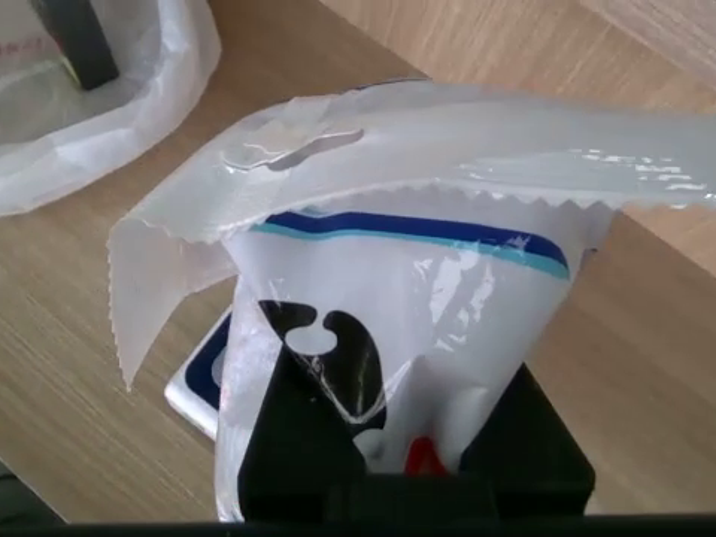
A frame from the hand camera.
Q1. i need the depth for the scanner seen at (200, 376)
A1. 288 mm

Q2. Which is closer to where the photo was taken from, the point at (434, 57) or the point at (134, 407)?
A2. the point at (134, 407)

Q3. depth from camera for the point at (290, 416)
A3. 79 mm

